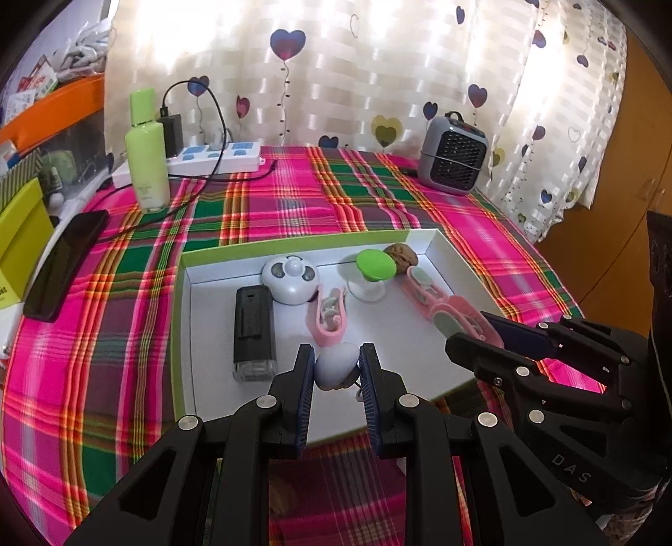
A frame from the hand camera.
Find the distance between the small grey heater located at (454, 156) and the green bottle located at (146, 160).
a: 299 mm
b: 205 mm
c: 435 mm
c
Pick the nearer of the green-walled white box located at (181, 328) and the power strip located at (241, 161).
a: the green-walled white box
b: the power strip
a
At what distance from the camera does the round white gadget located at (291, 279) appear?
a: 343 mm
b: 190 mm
b
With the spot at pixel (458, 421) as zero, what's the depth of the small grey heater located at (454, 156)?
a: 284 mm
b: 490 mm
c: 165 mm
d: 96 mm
a
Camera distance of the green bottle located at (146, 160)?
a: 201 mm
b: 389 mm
a
